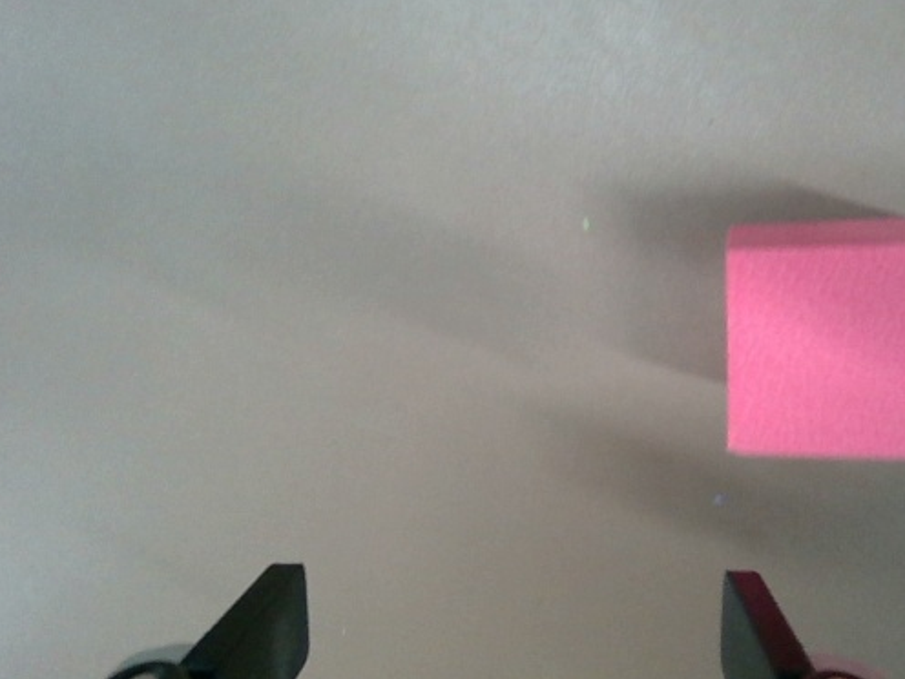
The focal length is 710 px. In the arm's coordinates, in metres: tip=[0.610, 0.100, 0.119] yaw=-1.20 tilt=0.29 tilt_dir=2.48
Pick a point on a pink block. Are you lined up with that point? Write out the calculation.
Pink block: pixel (843, 305)
Going straight down, the gripper lands at: (611, 426)
Gap right in the picture ≈ 0.075 m
Gap up in the picture ≈ 0.062 m
Picture right, in the arm's axes = (cos(yaw), sin(yaw)) = (cos(-1.20), sin(-1.20)) = (0.362, -0.932)
Picture up, in the arm's axes = (-sin(yaw), cos(yaw)) = (0.932, 0.362)
Move = gap right × picture right + gap up × picture up = 0.075 × (0.362, -0.932) + 0.062 × (0.932, 0.362) = (0.085, -0.047) m
New position = tip + move = (0.610, 0.100) + (0.085, -0.047) = (0.695, 0.053) m
Distance to move = √(0.085² + (-0.047)²) = 0.097 m
Lined up (within 0.02 m)? 0.097 ≥ 0.02, so no
